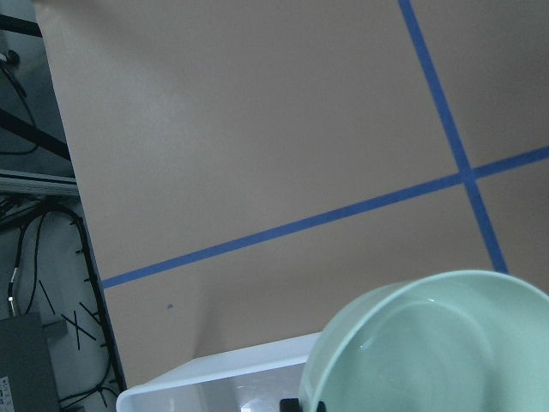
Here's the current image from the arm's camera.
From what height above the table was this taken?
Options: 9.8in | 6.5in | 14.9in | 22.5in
14.9in
